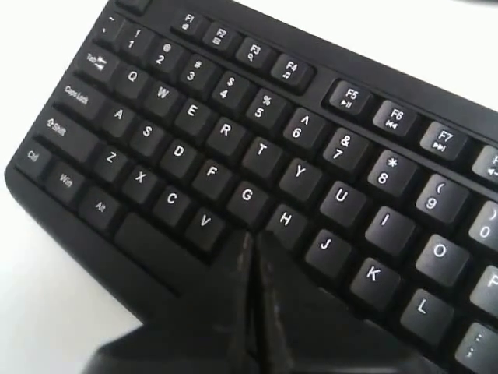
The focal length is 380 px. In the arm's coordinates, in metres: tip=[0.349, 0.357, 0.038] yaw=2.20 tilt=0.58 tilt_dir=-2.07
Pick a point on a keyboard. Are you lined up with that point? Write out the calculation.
Keyboard: pixel (199, 121)
Going straight down, the gripper lands at: (273, 270)
Error right in the image ~ -0.035 m
Error up in the image ~ 0.064 m
Image right, in the arm's axes = (cos(yaw), sin(yaw)) = (cos(2.20), sin(2.20)) = (-0.589, 0.808)
Image up, in the arm's axes = (-sin(yaw), cos(yaw)) = (-0.808, -0.589)
Move = error right * image right + error up * image up = -0.035 * (-0.589, 0.808) + 0.064 * (-0.808, -0.589) = (-0.031, -0.066) m
Target = tip + move = (0.349, 0.357) + (-0.031, -0.066) = (0.318, 0.291) m
Length of the move = sqrt((-0.031)**2 + (-0.066)**2) = 0.073 m
Lined up (within 0.02 m)? 0.073 >= 0.02, so no
